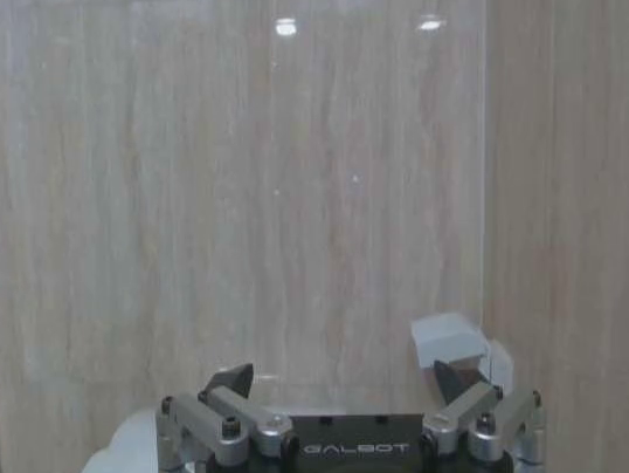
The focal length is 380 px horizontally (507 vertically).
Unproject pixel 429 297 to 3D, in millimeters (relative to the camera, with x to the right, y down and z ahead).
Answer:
(220, 88, 715)

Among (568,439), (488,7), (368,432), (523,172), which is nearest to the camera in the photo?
(368,432)

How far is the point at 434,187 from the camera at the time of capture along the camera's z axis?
71.1cm

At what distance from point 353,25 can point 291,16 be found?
0.392 feet

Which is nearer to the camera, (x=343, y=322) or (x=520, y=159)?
(x=520, y=159)

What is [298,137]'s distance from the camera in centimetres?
74.3

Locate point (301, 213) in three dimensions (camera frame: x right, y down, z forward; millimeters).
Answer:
(-25, -33, 746)

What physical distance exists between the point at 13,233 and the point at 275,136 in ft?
1.921

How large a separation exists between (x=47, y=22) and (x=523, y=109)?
36.15 inches

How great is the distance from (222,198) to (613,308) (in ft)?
2.089

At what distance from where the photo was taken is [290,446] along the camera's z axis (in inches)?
5.27

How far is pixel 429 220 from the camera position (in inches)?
28.07

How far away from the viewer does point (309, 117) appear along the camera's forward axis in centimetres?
74.0

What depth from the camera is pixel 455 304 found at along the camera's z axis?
70.8 cm

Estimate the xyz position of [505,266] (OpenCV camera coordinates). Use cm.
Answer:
(31.0, 3.6, 60.1)

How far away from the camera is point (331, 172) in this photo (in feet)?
2.415

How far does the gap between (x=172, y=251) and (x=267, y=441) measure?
70.4 cm

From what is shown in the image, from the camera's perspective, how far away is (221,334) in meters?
0.776

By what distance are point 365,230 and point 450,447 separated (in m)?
0.604

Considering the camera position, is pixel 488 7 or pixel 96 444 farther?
pixel 96 444

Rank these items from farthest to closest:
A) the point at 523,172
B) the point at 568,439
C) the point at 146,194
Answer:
the point at 146,194
the point at 523,172
the point at 568,439

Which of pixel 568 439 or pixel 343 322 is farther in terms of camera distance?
pixel 343 322

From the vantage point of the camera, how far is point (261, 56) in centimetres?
75.1
